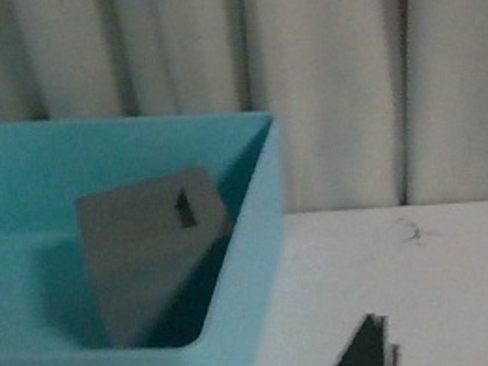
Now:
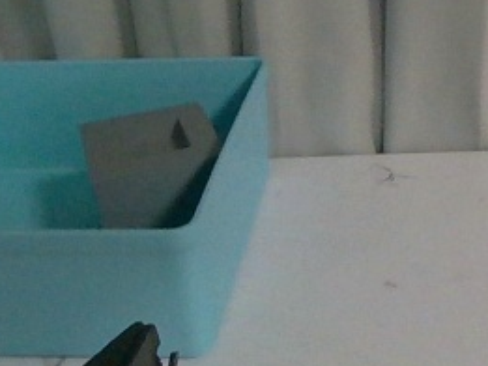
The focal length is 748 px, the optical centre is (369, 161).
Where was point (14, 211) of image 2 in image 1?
[9, 287]
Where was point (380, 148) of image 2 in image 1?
[403, 199]
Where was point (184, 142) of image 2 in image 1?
[190, 219]
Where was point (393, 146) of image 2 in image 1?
[417, 197]
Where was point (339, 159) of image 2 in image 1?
[359, 213]
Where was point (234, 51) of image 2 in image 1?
[241, 99]
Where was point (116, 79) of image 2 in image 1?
[115, 139]
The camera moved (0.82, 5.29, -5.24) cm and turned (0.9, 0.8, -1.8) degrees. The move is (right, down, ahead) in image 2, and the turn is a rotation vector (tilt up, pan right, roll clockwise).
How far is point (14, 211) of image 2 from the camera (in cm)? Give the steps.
Match in image 1: (9, 287)
Lens distortion: small
Without the rotation = (9, 287) rotated by (-0.9, -0.8, 1.8) degrees = (-9, 288)
Parallax in y = 288 − 211 = 77 px
Pixels from centre = 288 − 161 = 127 px
Depth = (focal length × move down − pixels from centre × move ahead) / parallax = (748 × 5.29 − 127 × (-5.24)) / 77 = (3956.92 − (-665.48)) / 77 = 4622.4 / 77 = 60.0 cm
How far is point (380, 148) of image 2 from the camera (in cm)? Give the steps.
Match in image 1: (403, 199)
Lens distortion: small
Without the rotation = (403, 199) rotated by (-0.9, -0.8, 1.8) degrees = (391, 212)
Parallax in y = 212 − 148 = 64 px
Pixels from centre = 212 − 161 = 51 px
Depth = (focal length × move down − pixels from centre × move ahead) / parallax = (748 × 5.29 − 51 × (-5.24)) / 64 = (3956.92 − (-267.24)) / 64 = 4224.16 / 64 = 66.0 cm
